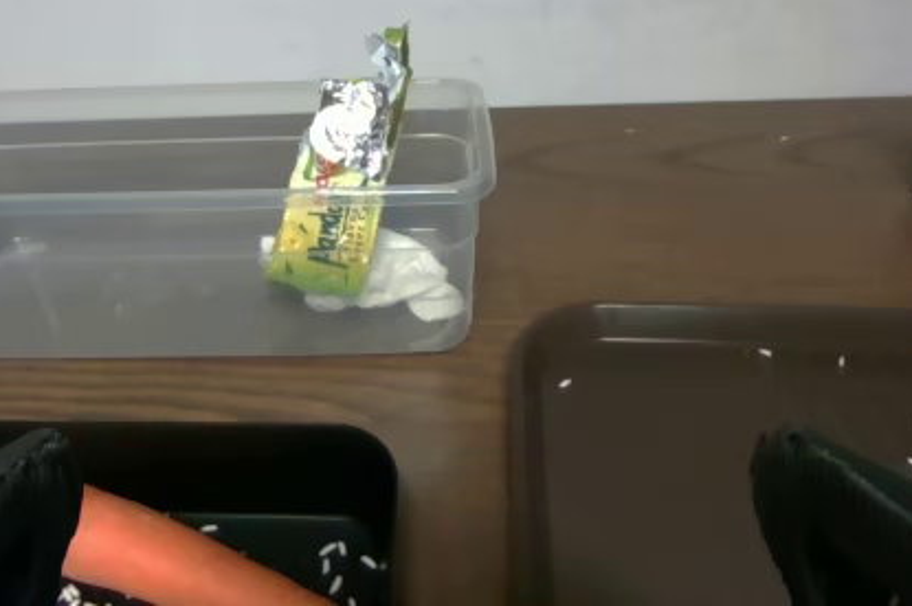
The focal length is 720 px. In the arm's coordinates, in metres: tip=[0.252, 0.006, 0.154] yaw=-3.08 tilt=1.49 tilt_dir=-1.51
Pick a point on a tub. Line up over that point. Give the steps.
Tub: at (128, 233)
Spot straight below the gripper: below the picture
Error right in the picture: about -0.126 m
Error up in the picture: about 0.195 m
Picture right, in the arm's axes = (cos(yaw), sin(yaw)) = (cos(-3.08), sin(-3.08)) = (-0.998, -0.062)
Picture up, in the arm's axes = (-sin(yaw), cos(yaw)) = (0.062, -0.998)
Move = error right * picture right + error up * picture up = -0.126 * (-0.998, -0.062) + 0.195 * (0.062, -0.998) = (0.138, -0.187) m
Goal = tip + move = (0.252, 0.006) + (0.138, -0.187) = (0.390, -0.181) m
Length of the move = sqrt(0.138^2 + (-0.187)^2) = 0.232 m
Lined up before moving (within 0.02 m)? 0.232 >= 0.02, so no
